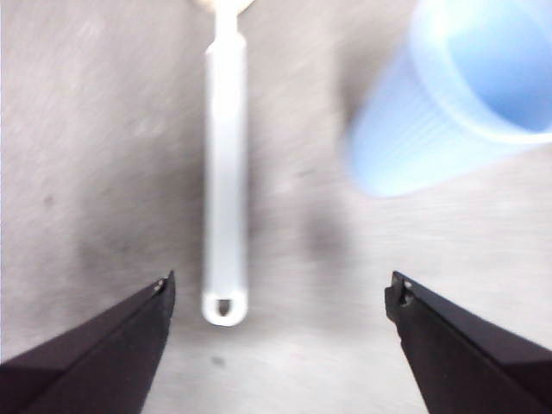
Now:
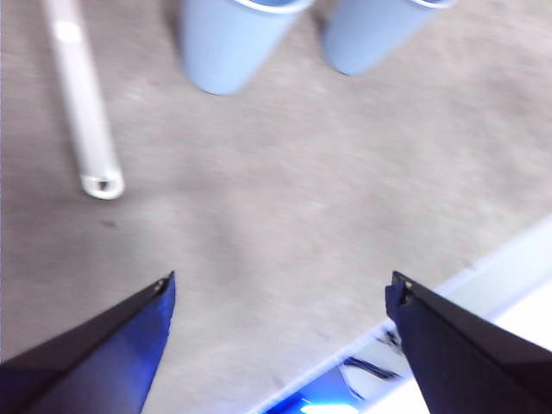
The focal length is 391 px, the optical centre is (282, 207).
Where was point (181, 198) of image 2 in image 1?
[310, 338]
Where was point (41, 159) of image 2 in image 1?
[163, 260]
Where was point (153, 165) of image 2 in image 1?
[285, 284]
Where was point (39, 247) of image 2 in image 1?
hidden
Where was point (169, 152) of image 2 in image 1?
[307, 269]
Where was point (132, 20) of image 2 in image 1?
[299, 90]
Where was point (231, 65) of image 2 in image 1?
[417, 182]
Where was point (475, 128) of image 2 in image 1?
out of view
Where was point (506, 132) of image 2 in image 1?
out of view
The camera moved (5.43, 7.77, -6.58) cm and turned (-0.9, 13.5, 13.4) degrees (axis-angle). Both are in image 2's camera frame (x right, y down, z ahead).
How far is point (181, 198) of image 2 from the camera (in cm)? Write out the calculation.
In image 1: (310, 338)
Lens distortion: small
Without the rotation = (310, 338) rotated by (0.9, -13.5, -13.4) degrees = (247, 332)
Shift in y = 332 - 198 = 134 px
Pixels from centre = 332 - 207 = 125 px
Depth = (focal length * move down - pixels from centre * move ahead) / shift = (391 * 7.77 - 125 * (-6.58)) / 134 = (3038.07 - (-822.5)) / 134 = 3860.57 / 134 = 28.8 cm
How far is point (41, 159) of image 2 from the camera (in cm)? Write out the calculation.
In image 1: (163, 260)
Lens distortion: small
Without the rotation = (163, 260) rotated by (0.9, -13.5, -13.4) degrees = (71, 299)
Shift in y = 299 - 159 = 140 px
Pixels from centre = 299 - 207 = 92 px
Depth = (focal length * move down - pixels from centre * move ahead) / shift = (391 * 7.77 - 92 * (-6.58)) / 140 = (3038.07 - (-605.36)) / 140 = 3643.43 / 140 = 26.0 cm
